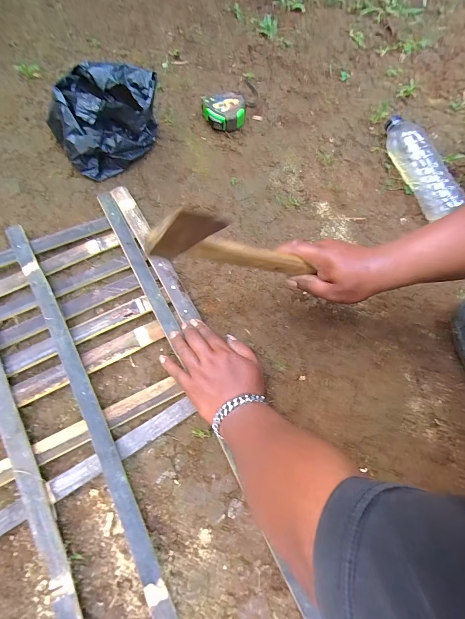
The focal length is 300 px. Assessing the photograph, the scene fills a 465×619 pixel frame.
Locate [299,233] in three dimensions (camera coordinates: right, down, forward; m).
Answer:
(0.119, -0.135, 0.538)

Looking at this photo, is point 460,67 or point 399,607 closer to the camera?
point 399,607

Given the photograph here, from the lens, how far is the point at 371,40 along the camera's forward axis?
709 millimetres

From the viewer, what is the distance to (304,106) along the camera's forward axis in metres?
0.64

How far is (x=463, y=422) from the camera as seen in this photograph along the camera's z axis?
0.45 m

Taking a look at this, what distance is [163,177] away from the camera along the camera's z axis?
57.0cm

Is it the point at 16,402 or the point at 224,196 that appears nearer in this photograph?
the point at 16,402

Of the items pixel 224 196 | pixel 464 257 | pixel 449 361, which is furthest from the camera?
pixel 224 196

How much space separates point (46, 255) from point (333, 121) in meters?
0.62

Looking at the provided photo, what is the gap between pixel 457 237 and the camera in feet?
1.04

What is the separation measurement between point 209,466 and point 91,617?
8.22 inches

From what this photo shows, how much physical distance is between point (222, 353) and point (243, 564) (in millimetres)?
264

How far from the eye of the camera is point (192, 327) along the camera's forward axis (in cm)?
44.8

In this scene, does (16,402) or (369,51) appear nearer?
(16,402)

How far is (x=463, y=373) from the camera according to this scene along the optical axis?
46.8 cm

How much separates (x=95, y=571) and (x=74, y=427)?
6.81 inches

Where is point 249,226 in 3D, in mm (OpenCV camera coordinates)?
(31, -150, 541)

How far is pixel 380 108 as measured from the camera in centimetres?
62.9

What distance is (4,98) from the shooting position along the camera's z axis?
0.64 m

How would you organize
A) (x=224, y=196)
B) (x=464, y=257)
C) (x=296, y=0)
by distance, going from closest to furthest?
(x=464, y=257) → (x=224, y=196) → (x=296, y=0)

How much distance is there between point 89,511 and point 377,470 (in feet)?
1.28

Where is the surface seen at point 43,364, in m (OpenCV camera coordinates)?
(-0.283, 0.083, 0.453)

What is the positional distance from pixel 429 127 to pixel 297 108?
275 millimetres
